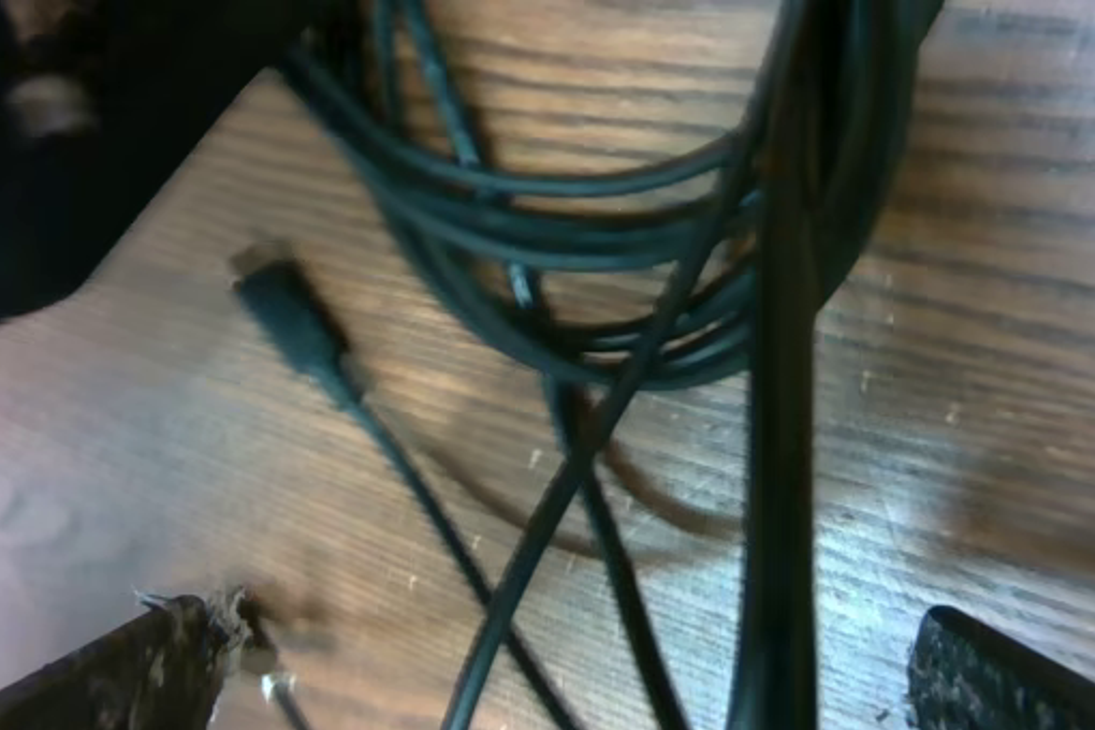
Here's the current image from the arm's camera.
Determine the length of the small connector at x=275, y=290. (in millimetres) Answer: 41 millimetres
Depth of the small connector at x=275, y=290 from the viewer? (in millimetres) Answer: 151 millimetres
